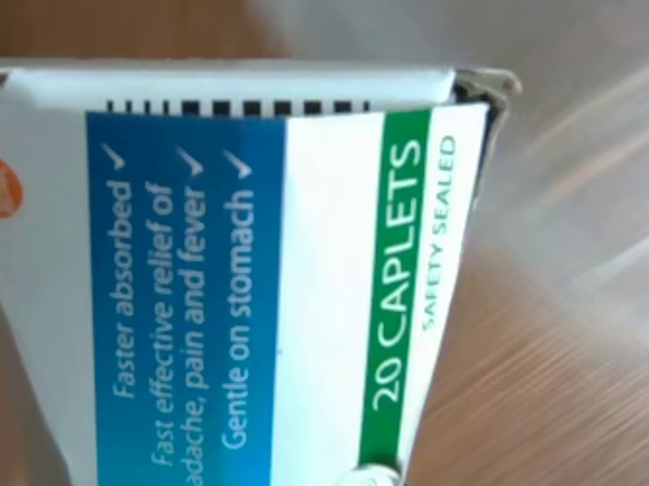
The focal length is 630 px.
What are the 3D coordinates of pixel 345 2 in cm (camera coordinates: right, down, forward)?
(0.6, -7.5, 19.9)

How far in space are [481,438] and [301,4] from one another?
14.7 centimetres

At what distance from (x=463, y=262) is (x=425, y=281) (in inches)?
5.79

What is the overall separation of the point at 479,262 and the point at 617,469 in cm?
7.9

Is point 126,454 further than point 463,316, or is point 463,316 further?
point 463,316

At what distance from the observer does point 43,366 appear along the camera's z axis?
0.058 m

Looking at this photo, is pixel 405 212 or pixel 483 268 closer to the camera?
pixel 405 212

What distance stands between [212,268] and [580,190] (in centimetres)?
17.8

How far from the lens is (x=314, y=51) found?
0.198 meters

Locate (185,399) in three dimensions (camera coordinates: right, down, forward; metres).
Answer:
(-0.014, 0.015, 0.060)

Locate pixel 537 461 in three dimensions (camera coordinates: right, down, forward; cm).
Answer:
(6.6, 6.9, 21.0)

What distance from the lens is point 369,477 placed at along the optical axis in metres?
0.067

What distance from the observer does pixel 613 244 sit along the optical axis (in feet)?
0.694

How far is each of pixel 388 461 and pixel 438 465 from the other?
0.150 meters

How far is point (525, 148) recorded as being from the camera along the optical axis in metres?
0.207

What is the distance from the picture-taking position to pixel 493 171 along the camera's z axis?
20.6cm

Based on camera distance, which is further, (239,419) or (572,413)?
(572,413)

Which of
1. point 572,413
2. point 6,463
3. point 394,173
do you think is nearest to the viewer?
point 394,173

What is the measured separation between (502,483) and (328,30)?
153 mm

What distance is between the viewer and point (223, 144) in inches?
2.08

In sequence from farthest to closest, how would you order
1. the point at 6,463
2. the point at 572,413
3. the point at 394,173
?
the point at 572,413 > the point at 6,463 > the point at 394,173

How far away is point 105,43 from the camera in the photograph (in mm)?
189

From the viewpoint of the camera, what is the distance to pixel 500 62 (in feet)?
0.674
